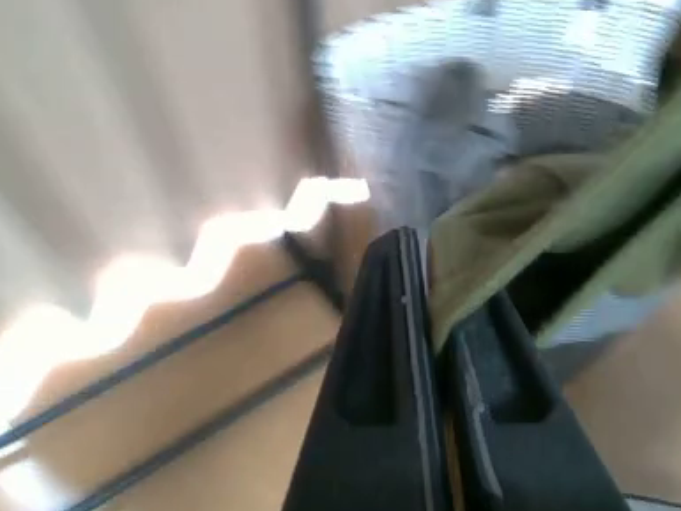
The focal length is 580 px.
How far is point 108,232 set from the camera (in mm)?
895

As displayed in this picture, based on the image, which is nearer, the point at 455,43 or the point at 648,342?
the point at 455,43

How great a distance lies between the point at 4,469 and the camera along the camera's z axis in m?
0.846

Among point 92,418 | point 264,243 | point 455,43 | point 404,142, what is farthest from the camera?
point 264,243

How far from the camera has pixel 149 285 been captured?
99.8 cm

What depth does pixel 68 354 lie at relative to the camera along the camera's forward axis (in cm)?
95.4

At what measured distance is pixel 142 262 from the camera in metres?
0.964

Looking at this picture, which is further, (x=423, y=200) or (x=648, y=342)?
(x=648, y=342)

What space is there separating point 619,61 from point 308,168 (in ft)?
1.709

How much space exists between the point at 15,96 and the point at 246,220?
424 millimetres

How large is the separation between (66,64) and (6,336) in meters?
0.447

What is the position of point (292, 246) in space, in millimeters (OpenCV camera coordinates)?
(-87, -16, 1048)

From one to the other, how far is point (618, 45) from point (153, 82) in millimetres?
609

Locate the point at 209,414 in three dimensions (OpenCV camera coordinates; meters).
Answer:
(-0.198, 0.240, 0.879)

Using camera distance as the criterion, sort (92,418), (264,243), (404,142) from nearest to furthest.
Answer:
(404,142) → (92,418) → (264,243)

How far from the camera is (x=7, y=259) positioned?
2.647ft

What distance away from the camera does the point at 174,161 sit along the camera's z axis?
0.875 metres

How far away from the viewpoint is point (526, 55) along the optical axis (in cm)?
76.0

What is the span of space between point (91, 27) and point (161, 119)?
0.160m

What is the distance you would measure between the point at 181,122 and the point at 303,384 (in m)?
0.427

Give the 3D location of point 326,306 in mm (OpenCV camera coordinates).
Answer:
(-25, 86, 980)

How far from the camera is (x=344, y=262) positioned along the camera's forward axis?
1023 mm

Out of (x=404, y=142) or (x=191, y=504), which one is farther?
(x=191, y=504)
